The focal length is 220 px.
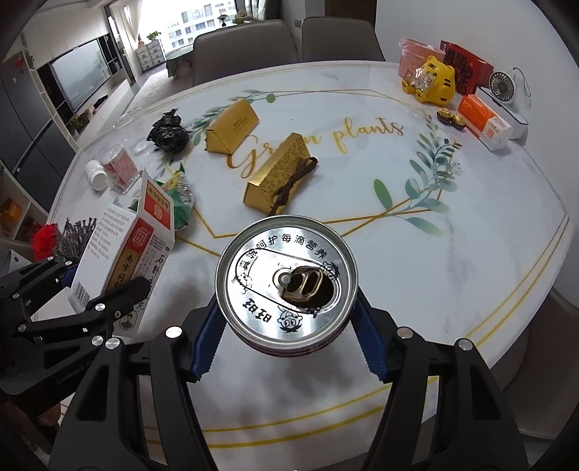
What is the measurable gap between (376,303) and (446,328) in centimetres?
9.0

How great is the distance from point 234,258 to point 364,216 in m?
0.20

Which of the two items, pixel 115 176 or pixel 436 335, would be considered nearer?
pixel 436 335

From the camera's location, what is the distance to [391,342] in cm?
6.9

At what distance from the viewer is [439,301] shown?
7.66 inches

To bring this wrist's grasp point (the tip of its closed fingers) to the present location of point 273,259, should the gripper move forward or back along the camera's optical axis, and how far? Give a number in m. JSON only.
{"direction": "back", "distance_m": 0.035}

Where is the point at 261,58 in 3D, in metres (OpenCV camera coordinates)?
(-0.108, -0.669, 0.655)

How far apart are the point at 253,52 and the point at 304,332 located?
36.43 inches

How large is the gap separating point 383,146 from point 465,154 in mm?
189

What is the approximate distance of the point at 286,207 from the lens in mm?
264

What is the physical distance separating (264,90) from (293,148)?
0.959ft

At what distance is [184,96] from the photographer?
0.47m

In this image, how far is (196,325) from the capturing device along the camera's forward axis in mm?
80

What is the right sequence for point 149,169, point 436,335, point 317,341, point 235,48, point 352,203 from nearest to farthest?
point 317,341 < point 436,335 < point 352,203 < point 149,169 < point 235,48

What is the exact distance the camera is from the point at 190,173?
30.7 centimetres

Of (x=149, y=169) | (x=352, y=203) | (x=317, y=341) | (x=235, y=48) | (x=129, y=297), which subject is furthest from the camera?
(x=235, y=48)

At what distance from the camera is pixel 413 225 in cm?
24.2

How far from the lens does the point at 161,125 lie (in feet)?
0.99

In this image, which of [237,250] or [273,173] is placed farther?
[273,173]

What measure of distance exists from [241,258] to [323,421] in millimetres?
178

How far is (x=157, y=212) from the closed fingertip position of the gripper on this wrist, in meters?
0.11

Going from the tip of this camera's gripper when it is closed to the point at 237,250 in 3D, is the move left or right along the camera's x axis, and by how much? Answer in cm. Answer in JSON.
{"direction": "left", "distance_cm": 2.4}

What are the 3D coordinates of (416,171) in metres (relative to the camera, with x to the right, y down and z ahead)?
(0.188, -0.092, 0.284)

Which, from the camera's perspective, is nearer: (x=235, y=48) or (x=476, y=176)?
(x=476, y=176)

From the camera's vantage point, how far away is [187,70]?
241.6cm

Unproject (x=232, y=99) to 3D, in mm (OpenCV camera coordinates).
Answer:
(-126, -297, 420)

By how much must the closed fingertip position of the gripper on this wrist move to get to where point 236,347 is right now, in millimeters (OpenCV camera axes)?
(-51, 72, 60)
